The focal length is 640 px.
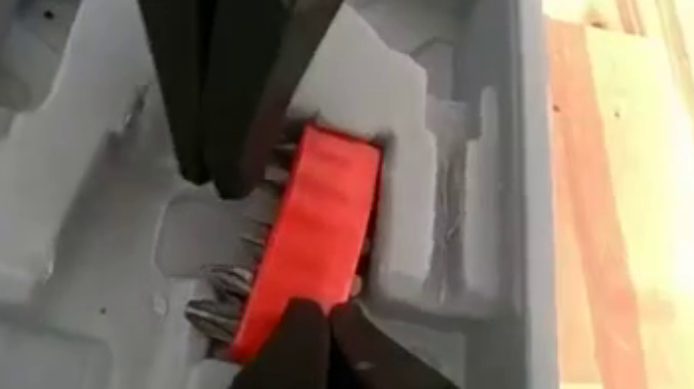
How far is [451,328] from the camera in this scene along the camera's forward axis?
11.8cm

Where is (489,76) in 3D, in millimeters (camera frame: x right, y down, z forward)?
(29, -25, 140)

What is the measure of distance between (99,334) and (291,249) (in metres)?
0.034

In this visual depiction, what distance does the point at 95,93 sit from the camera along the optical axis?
0.348 ft

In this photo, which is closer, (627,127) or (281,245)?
(281,245)

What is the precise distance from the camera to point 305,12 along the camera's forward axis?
0.307 ft

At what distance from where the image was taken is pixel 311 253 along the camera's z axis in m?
0.105

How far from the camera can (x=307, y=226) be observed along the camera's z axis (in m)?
0.107

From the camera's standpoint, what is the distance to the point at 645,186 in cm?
15.2

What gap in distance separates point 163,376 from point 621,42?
0.441 ft

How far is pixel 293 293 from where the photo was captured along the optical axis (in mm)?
101

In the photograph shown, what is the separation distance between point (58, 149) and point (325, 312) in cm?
5.1

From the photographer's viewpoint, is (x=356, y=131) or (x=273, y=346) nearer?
(x=273, y=346)

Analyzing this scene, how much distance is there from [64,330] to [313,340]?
4.2cm

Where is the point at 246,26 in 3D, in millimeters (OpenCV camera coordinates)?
(-15, -24, 93)

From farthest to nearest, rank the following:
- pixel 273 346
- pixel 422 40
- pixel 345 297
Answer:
pixel 422 40 → pixel 345 297 → pixel 273 346

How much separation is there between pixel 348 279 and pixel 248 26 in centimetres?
4.3

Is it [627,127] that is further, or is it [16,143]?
[627,127]

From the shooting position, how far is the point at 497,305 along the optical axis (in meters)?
0.120

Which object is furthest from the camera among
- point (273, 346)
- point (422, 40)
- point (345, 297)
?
point (422, 40)

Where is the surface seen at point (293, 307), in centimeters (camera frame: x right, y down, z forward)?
(-0.9, 1.8, 10.0)

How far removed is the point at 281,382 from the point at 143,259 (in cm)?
4.5

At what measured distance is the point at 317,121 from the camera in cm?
11.7
